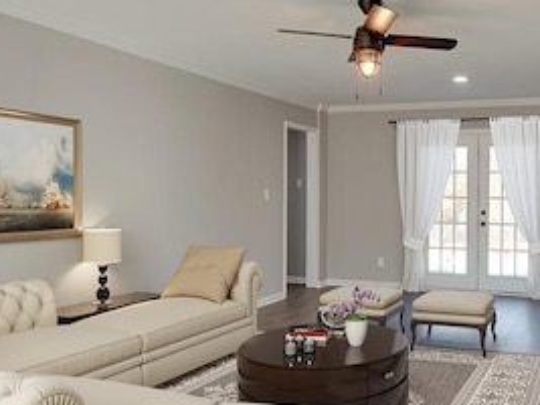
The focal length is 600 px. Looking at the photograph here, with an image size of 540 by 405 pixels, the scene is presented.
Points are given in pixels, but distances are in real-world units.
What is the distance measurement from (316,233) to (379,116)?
1790 millimetres

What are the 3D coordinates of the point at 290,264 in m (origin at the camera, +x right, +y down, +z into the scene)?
(0.34, 0.88, 8.60)

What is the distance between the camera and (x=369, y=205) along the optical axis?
7.93m

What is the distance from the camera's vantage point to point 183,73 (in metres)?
5.68

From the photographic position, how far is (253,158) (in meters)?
6.72

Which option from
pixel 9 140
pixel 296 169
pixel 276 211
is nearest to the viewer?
pixel 9 140

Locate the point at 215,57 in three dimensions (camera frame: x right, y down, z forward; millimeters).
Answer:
(-439, -1275, 5455)

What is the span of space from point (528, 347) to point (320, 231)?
3.84m

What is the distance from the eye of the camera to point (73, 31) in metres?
4.67

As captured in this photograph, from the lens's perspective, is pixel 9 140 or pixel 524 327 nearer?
pixel 9 140

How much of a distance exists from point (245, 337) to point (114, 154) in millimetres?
1769

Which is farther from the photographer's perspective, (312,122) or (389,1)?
(312,122)

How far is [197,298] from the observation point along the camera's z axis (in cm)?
468

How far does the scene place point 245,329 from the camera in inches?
189

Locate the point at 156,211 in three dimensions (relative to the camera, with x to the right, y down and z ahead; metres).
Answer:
(-0.92, 0.08, 5.41)

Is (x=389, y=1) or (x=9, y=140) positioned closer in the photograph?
(x=389, y=1)

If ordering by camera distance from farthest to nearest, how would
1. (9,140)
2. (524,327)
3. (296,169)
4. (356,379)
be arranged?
(296,169), (524,327), (9,140), (356,379)

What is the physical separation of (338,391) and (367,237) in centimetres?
509

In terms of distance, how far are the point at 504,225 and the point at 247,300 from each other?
385 cm

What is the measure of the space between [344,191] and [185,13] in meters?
4.37

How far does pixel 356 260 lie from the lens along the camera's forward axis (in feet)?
26.5

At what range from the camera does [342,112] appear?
8.08 metres

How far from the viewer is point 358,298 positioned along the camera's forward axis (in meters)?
4.08
